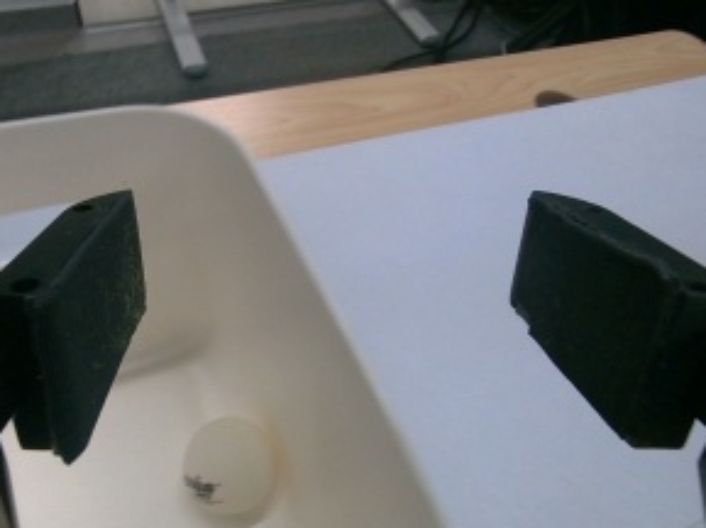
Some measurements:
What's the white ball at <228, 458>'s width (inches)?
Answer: About 1.7 inches across.
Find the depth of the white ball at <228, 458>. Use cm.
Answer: About 24.8 centimetres.
